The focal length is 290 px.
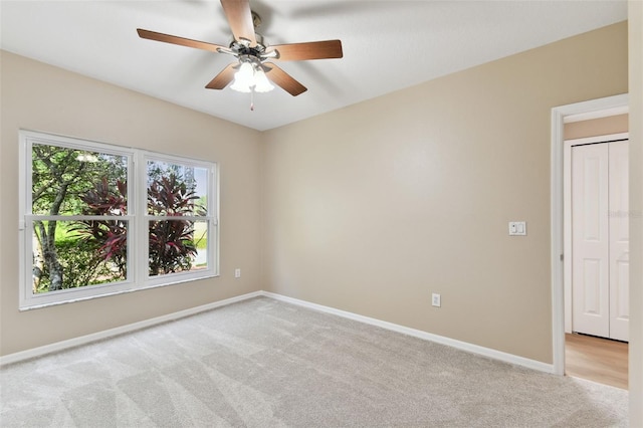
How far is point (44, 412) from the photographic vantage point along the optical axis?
1787 millimetres

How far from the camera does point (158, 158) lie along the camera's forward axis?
11.2 ft

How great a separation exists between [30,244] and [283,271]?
106 inches

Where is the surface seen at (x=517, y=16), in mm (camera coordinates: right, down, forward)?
(1340, -1347, 1969)

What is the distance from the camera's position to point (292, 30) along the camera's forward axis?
2.12 meters

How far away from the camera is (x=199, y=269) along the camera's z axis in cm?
385

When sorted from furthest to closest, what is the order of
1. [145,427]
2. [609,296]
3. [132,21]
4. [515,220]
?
[609,296], [515,220], [132,21], [145,427]

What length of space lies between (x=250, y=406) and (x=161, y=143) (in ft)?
9.63

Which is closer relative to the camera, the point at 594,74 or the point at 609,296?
the point at 594,74

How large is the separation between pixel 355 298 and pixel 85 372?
101 inches

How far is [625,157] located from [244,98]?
402 cm

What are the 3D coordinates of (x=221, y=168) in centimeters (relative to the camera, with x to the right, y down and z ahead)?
(-139, -63, 400)

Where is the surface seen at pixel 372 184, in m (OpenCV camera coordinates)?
(0.58, -0.34, 3.32)

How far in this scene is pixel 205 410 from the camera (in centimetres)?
181

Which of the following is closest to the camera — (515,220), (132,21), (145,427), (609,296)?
(145,427)

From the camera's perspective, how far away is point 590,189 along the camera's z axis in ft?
10.1

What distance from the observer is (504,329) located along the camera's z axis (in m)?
2.47

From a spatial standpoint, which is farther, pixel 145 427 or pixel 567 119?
pixel 567 119

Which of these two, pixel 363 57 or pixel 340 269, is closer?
pixel 363 57

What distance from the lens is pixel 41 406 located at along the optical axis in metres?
1.84

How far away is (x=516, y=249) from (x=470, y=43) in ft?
5.63

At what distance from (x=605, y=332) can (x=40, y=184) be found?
223 inches

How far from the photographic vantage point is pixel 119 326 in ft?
9.90
